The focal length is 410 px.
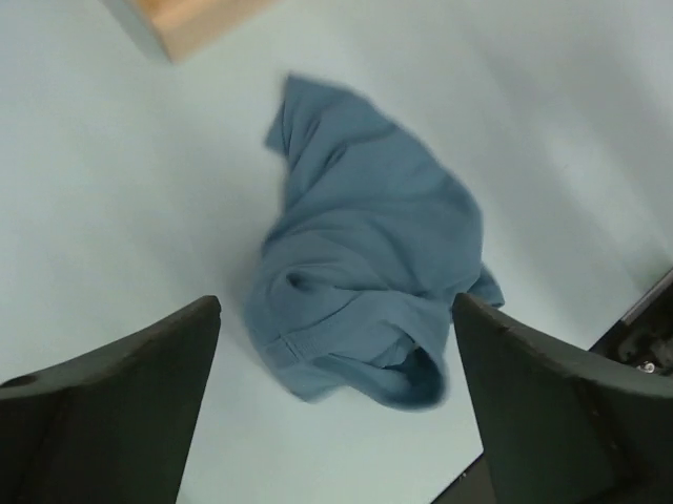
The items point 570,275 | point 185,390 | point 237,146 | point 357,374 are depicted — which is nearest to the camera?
point 185,390

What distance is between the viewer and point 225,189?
1.239 feet

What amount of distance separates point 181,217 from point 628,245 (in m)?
0.46

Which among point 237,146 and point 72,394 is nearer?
point 72,394

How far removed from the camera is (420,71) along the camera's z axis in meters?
0.41

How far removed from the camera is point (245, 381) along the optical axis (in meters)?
0.37

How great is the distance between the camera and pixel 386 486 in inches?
15.08

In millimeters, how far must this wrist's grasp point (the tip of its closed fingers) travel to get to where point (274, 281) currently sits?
191

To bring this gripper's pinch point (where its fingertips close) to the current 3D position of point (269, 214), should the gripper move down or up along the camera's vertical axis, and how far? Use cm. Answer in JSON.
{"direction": "up", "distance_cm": 5.5}

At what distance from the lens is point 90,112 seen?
14.31 inches

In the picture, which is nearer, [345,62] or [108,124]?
[108,124]

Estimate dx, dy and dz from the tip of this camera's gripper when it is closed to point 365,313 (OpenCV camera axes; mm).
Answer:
(23, 31, 194)

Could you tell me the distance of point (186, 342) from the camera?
11.9 cm

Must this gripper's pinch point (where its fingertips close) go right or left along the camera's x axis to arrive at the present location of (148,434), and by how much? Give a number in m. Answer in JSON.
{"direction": "left", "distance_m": 0.043}

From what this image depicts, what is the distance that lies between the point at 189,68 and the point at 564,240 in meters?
0.41

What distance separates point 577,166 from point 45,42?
53.0 cm

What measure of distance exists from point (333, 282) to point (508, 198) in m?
0.21

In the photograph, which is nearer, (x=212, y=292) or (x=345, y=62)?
(x=212, y=292)

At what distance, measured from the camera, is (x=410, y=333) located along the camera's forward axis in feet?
1.13

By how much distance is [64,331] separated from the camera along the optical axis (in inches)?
13.73

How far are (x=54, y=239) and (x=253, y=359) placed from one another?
0.662 ft

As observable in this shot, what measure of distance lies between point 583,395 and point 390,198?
1.014ft

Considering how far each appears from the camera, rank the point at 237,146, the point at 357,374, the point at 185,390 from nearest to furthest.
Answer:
1. the point at 185,390
2. the point at 357,374
3. the point at 237,146

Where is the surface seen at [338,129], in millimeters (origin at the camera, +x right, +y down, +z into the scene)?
(-2, -112, 365)

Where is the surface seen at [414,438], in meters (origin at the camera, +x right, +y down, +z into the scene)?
(0.071, 0.175, 0.390)

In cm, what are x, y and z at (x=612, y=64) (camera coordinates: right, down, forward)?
(30.3, -21.2, 45.2)

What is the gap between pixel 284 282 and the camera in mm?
331
